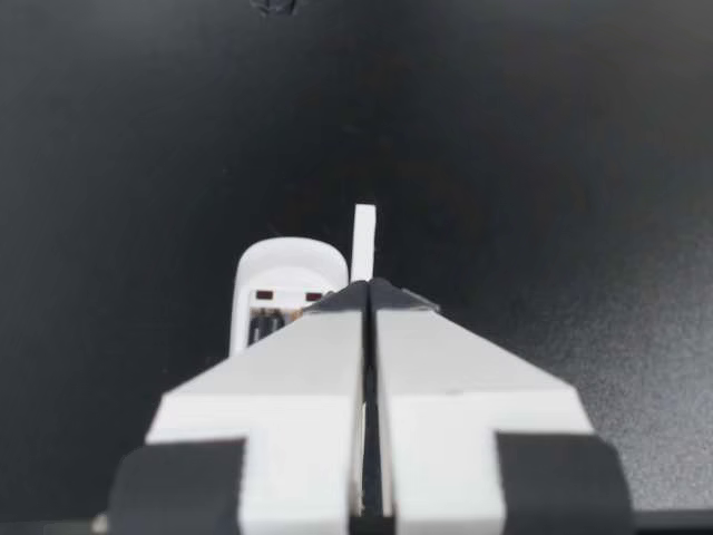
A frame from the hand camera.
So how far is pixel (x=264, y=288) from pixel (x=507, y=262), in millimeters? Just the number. 109
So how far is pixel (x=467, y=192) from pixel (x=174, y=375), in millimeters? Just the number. 153
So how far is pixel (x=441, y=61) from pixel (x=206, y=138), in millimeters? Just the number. 121
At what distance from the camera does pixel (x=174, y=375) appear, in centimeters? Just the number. 29.4
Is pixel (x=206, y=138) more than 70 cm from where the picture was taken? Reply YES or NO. NO
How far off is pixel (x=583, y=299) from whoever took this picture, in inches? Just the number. 12.4
